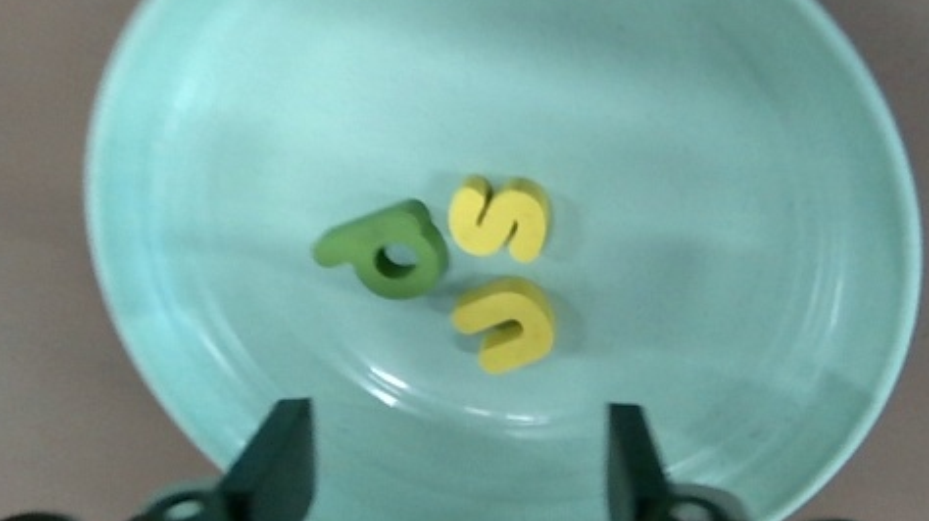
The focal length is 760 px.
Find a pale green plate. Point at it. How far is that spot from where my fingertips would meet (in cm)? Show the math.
Where the fingertips would meet: pixel (464, 441), depth ≈ 16.4 cm
Pale green plate: pixel (667, 46), depth ≈ 17.2 cm
Ahead = object depth − fingertip depth = 17.2 − 16.4 = 0.8 cm
Right of the fingertips ≈ 4.5 cm
Down from the fingertips ≈ -8.7 cm
Straight-line distance = √(ahead² + right² + down²) = √(0.8² + 4.5² + (-8.7)²) = 9.8 cm
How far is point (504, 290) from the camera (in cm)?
20.1
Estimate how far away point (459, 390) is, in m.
0.220
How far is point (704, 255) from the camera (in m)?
0.192
